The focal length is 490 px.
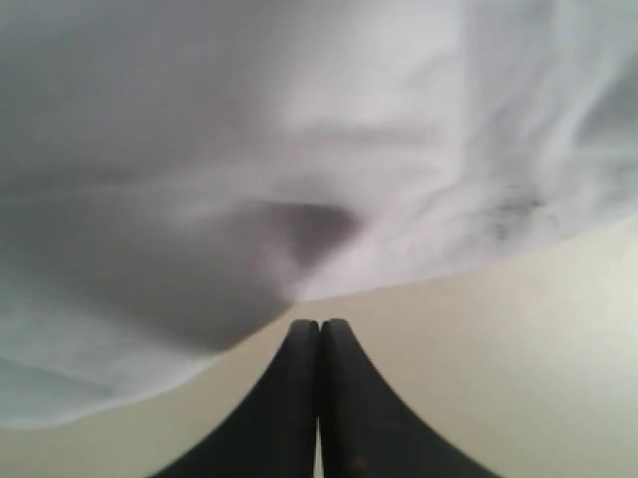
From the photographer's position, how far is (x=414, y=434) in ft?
0.233

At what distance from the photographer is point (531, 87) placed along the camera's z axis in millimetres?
135

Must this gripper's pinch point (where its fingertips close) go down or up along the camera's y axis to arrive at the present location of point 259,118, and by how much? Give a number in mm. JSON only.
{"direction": "up", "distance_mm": 58}

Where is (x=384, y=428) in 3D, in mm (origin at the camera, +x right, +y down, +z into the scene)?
(10, 31, 73)

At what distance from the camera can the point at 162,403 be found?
160 millimetres

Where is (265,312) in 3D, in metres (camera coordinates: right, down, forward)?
(-0.016, 0.028, 0.151)

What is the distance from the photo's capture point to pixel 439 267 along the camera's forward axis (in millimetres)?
157

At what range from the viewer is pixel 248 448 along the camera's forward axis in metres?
0.067

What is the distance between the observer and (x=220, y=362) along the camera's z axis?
157 mm

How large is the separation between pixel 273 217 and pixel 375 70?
0.157ft

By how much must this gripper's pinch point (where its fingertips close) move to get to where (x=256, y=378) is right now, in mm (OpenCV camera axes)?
(-20, 21, 43)

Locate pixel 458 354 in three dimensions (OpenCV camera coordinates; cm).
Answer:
(4.9, 4.7, 17.4)

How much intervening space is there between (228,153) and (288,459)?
0.083 m

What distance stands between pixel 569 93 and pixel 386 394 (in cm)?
10.3

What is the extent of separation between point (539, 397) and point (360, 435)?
0.493 ft

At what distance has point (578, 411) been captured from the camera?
200 millimetres

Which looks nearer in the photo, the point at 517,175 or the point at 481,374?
the point at 517,175

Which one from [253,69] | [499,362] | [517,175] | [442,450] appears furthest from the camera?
[499,362]

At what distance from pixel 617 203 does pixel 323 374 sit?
116 millimetres

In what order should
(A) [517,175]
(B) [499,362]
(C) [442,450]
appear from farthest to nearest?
(B) [499,362] > (A) [517,175] > (C) [442,450]

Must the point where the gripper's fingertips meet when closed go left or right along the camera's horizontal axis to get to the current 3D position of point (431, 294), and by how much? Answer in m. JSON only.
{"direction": "right", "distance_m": 0.038}

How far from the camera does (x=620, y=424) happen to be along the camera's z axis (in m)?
0.209

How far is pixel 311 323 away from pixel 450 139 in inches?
2.53

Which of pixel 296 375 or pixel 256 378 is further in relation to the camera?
pixel 256 378

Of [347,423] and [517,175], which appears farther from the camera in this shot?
[517,175]

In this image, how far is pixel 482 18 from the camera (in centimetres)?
12.4

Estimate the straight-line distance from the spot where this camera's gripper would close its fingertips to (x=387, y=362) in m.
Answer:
0.058
